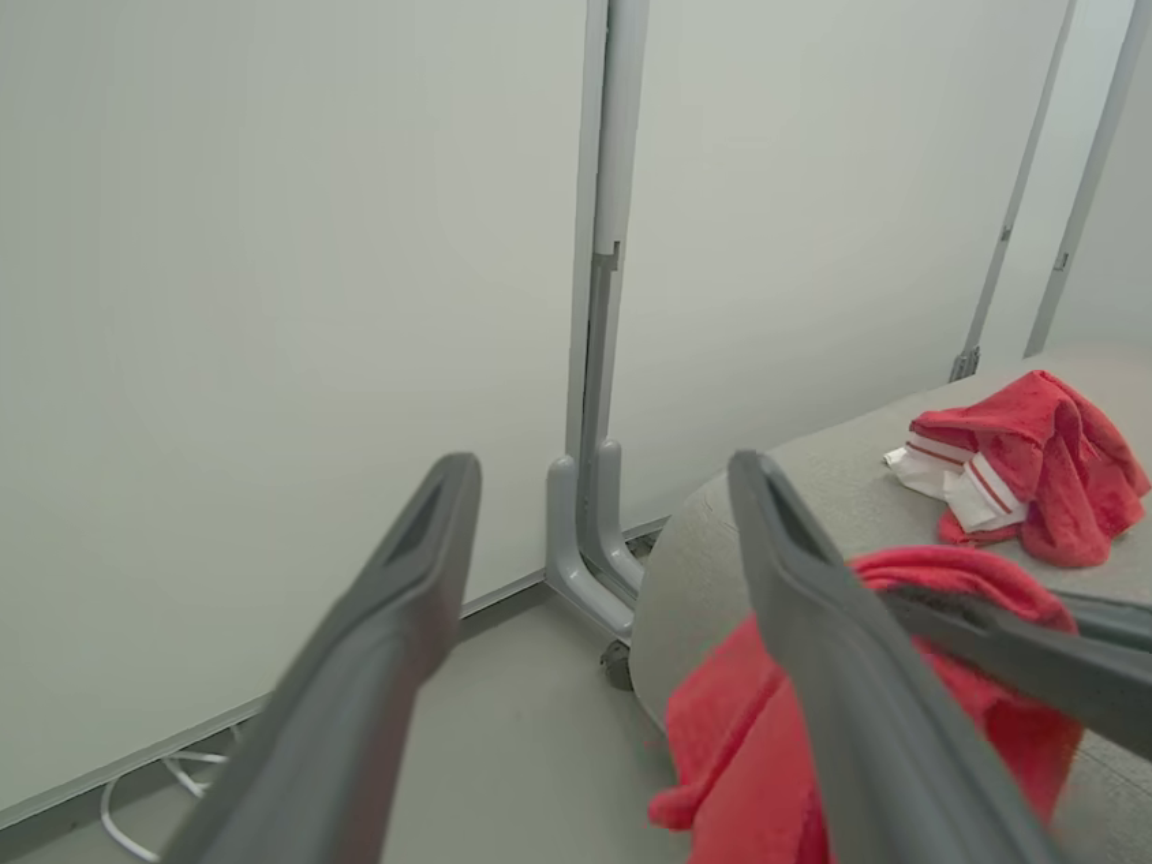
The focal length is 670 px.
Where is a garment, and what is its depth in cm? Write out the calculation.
Pixel: (1028, 464)
Edge pixels: (973, 405), (1087, 565)
Apparent size = sqrt((1087 - 973)**2 + (565 - 405)**2) = 196 px
True size ~ 13.2 cm
Distance = focal length * true size / apparent size = 670 * 13.2 / 196 = 45.1 cm
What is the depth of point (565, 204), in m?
0.686
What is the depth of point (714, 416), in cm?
98.9
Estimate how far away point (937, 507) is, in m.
0.530
